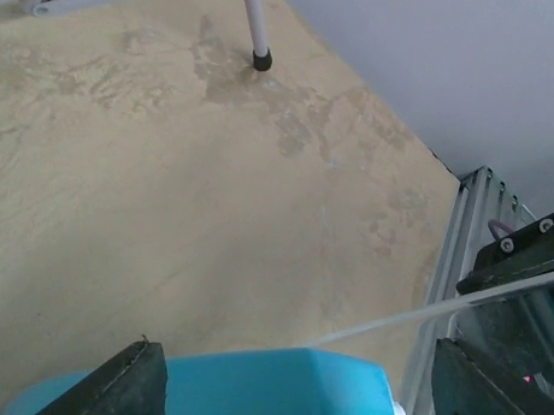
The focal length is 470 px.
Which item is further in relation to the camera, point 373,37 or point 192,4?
point 373,37

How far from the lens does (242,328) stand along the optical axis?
0.332 m

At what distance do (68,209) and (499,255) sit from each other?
0.251 meters

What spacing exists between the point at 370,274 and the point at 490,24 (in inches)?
14.47

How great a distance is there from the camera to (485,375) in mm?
72

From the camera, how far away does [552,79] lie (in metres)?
0.582

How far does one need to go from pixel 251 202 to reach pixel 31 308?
18.4cm

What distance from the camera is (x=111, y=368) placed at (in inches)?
3.12

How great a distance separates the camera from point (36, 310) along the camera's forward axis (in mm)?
263

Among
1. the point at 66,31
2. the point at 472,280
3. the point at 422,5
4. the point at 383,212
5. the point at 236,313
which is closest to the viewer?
the point at 472,280

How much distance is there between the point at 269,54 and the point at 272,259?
8.43 inches

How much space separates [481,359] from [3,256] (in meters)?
0.265

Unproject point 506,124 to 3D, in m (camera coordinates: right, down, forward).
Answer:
(0.319, -0.115, 0.639)

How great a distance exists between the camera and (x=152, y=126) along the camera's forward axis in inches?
14.63

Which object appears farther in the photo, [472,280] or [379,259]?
[379,259]

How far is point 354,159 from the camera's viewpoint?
51.2cm

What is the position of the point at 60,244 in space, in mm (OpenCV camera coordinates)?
(-130, 23, 288)

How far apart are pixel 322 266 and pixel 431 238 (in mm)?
184

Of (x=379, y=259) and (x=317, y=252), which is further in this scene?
(x=379, y=259)

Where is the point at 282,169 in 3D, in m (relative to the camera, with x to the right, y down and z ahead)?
(0.005, -0.036, 0.437)

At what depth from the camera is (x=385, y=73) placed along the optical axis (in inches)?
25.96

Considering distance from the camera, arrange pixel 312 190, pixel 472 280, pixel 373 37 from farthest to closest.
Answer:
pixel 373 37
pixel 312 190
pixel 472 280

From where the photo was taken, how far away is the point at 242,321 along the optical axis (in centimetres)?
33.5
